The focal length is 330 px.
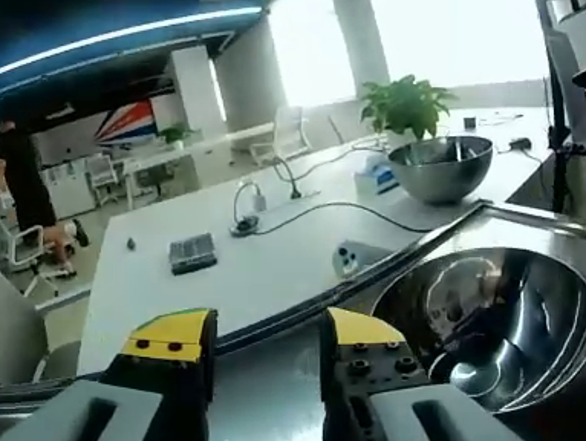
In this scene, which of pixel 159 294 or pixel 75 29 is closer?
pixel 159 294

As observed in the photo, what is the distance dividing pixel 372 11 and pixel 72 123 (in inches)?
204.13

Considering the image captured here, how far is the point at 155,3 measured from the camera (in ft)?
10.669

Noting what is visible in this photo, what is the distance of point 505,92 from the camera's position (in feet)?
6.877

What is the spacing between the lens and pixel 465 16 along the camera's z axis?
208.3 cm

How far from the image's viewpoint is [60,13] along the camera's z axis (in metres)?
2.374

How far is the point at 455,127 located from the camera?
4.959 ft

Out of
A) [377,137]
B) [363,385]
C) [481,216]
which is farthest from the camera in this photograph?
[377,137]

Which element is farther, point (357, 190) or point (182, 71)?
point (182, 71)

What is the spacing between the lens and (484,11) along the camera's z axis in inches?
75.22

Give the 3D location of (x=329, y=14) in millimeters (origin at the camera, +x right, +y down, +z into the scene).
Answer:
(537, -2588, 3514)

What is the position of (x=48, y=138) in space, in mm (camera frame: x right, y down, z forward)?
(-4342, -1302, 4411)

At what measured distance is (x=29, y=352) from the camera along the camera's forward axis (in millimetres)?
718

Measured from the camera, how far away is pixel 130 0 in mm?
2894

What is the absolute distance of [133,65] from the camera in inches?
192.01

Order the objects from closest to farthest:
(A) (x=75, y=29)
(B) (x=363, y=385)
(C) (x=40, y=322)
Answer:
(B) (x=363, y=385) → (C) (x=40, y=322) → (A) (x=75, y=29)

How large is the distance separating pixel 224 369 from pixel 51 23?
4.243 m

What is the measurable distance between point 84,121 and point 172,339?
242.65 inches

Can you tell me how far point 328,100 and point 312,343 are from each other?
13.836 feet

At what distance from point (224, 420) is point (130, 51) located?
18.310 feet

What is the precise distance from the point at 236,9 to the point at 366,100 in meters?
4.205

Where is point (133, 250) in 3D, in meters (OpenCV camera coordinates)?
(-0.464, 0.101, 0.874)

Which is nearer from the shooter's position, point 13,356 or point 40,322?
point 13,356
